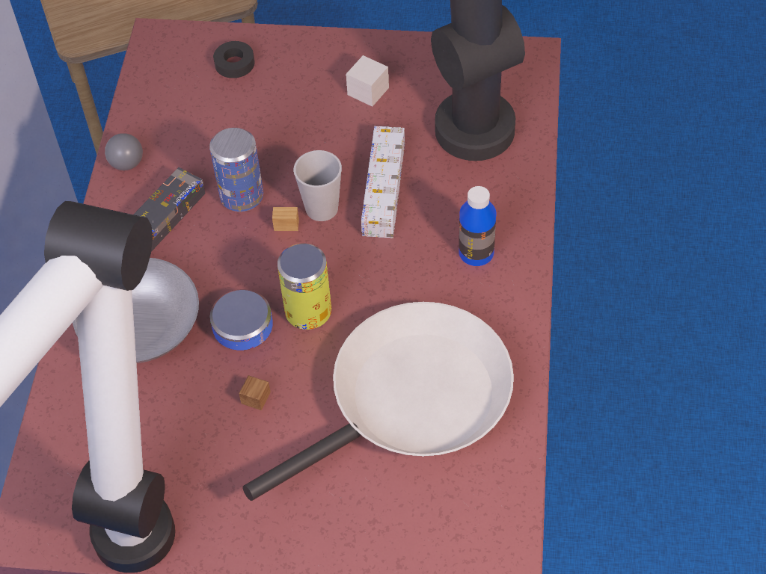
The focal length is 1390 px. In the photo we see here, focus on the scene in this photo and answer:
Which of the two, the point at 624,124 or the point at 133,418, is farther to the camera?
the point at 624,124

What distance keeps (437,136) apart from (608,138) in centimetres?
128.4

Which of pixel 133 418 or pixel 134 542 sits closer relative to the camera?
pixel 133 418

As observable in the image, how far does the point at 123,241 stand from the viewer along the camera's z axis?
55.84 inches

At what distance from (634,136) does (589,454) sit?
87.5 centimetres

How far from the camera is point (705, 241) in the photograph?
314.4 centimetres

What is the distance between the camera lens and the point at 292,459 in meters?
1.77

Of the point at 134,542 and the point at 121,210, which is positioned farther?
the point at 121,210

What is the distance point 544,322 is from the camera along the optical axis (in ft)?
6.39

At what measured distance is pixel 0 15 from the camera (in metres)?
2.30

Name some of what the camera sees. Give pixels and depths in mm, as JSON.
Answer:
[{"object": "pan", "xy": [411, 386], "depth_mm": 1890}]

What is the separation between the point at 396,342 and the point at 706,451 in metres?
1.14

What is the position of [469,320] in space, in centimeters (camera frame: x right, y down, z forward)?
(11.8, 4.6, 190.8)

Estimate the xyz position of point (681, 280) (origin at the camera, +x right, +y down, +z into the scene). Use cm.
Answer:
(66.2, -1.4, 308.4)

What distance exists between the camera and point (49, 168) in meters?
2.59

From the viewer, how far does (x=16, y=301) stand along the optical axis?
4.684ft

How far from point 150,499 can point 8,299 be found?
867mm

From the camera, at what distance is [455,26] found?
1.95m
